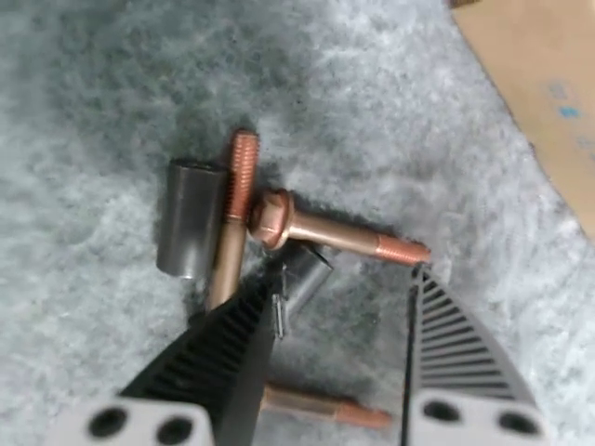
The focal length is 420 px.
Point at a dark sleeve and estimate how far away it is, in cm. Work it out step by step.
Position in the image: (191, 217)
Endpoints: (179, 276), (201, 161)
Size in the image = √((201 - 179)² + (276 - 161)²) = 117 px
Real size ≈ 3.6 cm
Distance from the camera = focal length · real size / size in the image = 420 · 3.6 / 117 = 12.9 cm
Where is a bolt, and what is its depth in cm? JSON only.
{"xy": [338, 238], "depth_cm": 14.8}
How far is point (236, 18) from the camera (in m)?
0.127
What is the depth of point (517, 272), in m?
0.187
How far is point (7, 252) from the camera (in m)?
0.124
